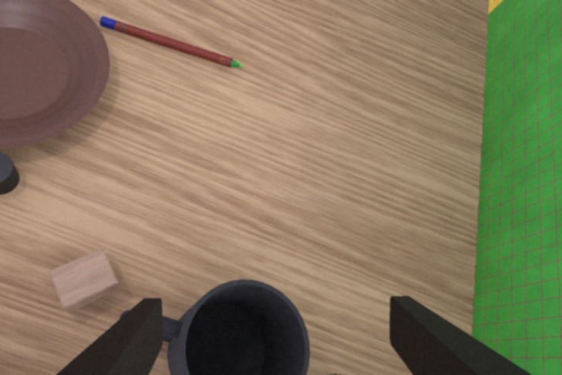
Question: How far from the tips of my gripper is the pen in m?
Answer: 0.326

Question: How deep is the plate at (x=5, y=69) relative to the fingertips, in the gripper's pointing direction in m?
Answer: 0.212

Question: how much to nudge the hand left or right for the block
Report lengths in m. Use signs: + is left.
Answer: +0.122

